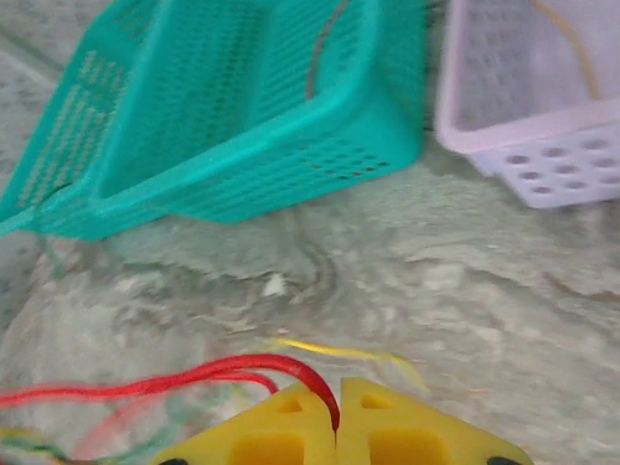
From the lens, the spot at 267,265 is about 14.4 in away.
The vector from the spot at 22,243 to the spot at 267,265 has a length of 22.7 in.
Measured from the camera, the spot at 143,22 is 26.0 in away.
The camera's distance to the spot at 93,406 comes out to 17.6 in.
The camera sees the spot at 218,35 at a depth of 19.0 in.
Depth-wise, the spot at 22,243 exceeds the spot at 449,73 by 22.2 in.
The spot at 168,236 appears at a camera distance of 19.3 in.
